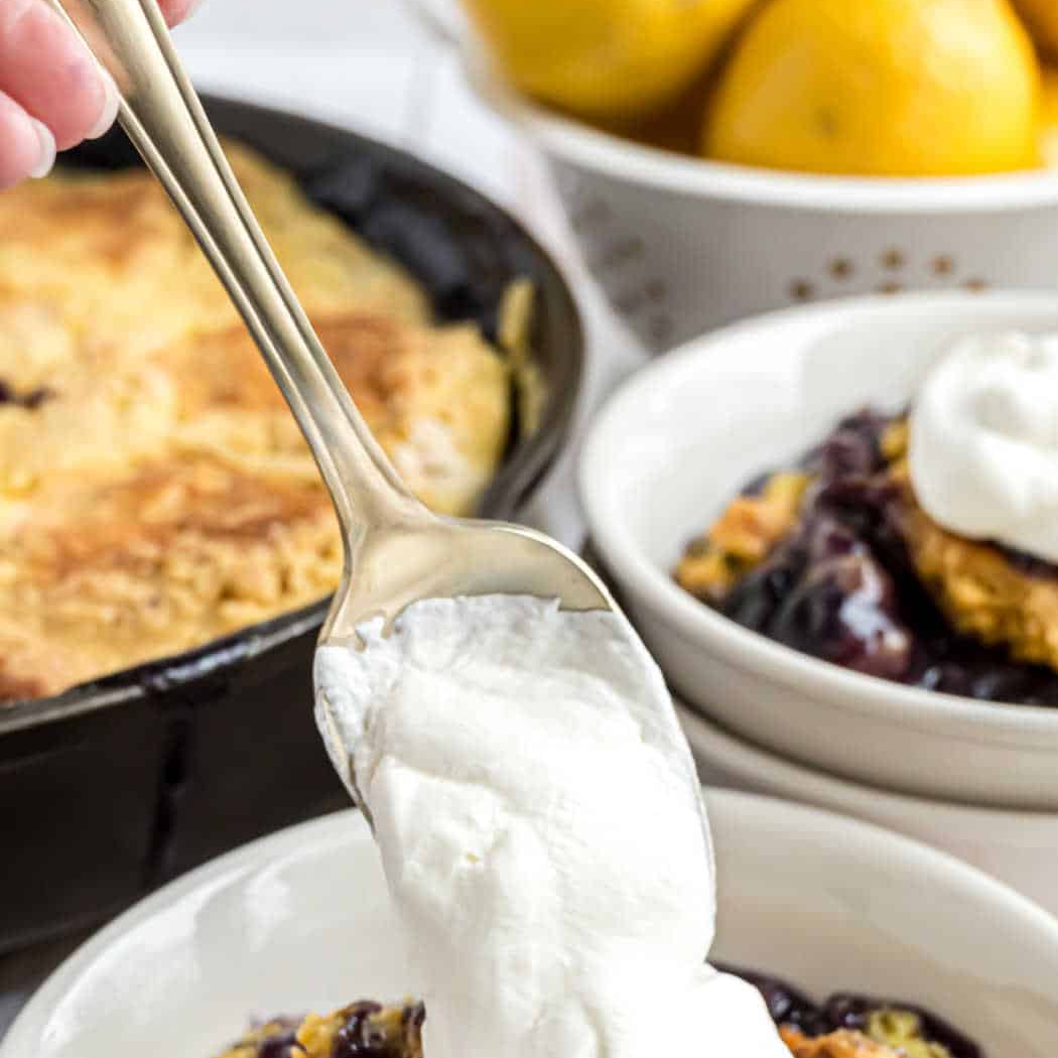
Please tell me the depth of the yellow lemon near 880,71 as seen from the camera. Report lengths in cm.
56.8
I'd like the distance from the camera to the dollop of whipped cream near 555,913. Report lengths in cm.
36.7
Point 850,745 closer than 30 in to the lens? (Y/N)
Y
